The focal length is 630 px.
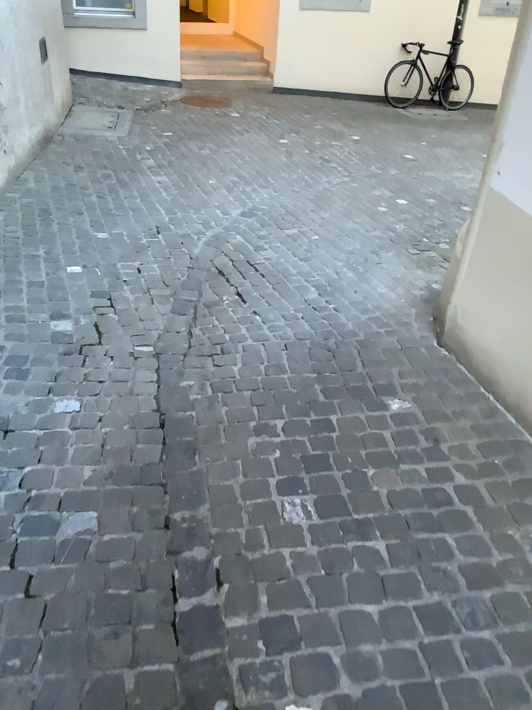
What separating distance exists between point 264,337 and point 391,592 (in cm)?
151

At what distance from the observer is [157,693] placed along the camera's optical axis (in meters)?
1.41

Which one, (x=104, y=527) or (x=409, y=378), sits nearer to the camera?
(x=104, y=527)

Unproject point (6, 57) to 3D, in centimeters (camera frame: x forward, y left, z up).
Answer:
(442, 183, 209)

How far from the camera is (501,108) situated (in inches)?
92.4

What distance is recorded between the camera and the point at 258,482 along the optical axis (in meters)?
2.05

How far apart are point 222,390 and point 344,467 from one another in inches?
25.5

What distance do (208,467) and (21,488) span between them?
1.93ft

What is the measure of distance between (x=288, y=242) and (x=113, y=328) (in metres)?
1.61

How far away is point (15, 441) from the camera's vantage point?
217cm

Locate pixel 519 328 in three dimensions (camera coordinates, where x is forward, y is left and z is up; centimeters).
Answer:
(231, -93, 10)

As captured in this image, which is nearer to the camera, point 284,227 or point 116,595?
point 116,595

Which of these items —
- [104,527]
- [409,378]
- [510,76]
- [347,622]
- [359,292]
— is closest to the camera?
[347,622]

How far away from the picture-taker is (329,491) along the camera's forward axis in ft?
6.62

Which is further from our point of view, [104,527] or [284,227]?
[284,227]

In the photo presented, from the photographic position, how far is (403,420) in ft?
7.79

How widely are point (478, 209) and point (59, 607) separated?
6.78ft

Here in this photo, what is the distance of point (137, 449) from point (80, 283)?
4.87 feet

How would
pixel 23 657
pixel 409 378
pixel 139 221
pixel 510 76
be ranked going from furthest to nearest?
pixel 139 221 → pixel 409 378 → pixel 510 76 → pixel 23 657

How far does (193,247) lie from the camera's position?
3.97 meters

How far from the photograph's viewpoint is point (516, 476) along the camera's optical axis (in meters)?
2.09

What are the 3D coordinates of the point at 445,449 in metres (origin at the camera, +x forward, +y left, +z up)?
(2.22, -0.63, -0.33)

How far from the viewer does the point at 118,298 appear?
3250mm
